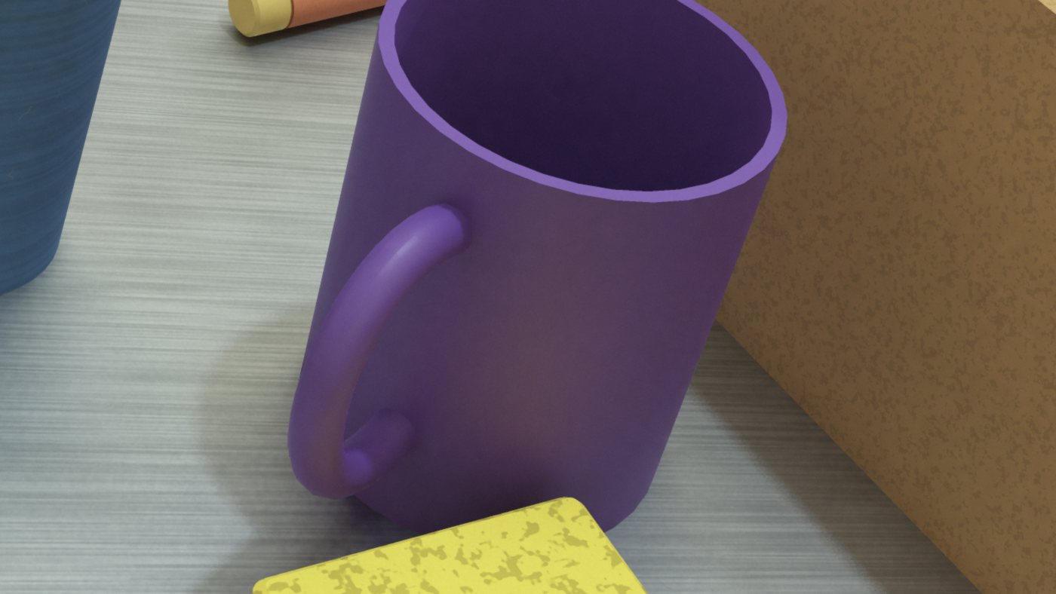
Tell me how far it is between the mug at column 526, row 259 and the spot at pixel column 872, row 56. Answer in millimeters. Close to 104 mm.
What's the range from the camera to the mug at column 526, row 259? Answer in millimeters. It's about 382 mm away.
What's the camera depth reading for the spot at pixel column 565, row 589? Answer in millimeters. Maybe 394 mm.
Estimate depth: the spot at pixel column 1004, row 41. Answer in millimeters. About 414 mm.
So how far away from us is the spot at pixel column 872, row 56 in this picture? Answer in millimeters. I'd say 443 mm.
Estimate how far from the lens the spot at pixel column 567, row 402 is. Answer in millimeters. Its depth is about 405 mm.
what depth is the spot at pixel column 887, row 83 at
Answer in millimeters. Maybe 441 mm.
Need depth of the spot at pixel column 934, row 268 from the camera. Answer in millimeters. Estimated at 443 mm.
